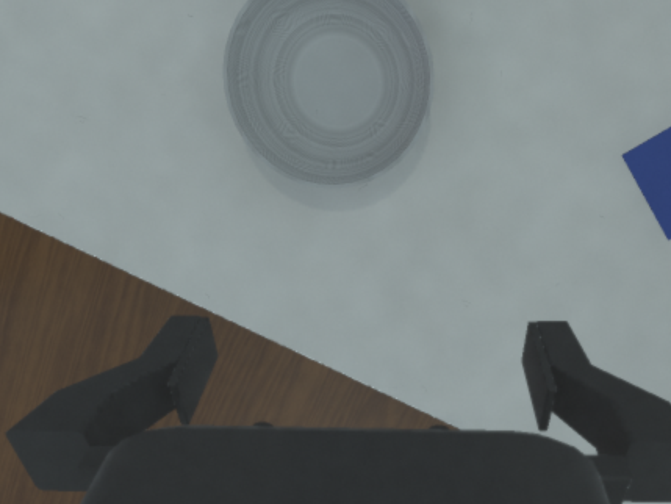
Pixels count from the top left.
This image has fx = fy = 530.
I'd like the distance from the camera to the surface at (291, 54).
a. 67.3 cm
b. 41.0 cm
c. 110.7 cm
b
camera to the surface at (376, 90) distance pls
a. 60.5 cm
b. 40.3 cm
b
In three-dimensional space, how far apart are the surface at (207, 118) and the surface at (166, 38)?
a. 3.4 cm
b. 12.8 cm
c. 24.9 cm
d. 6.6 cm
d
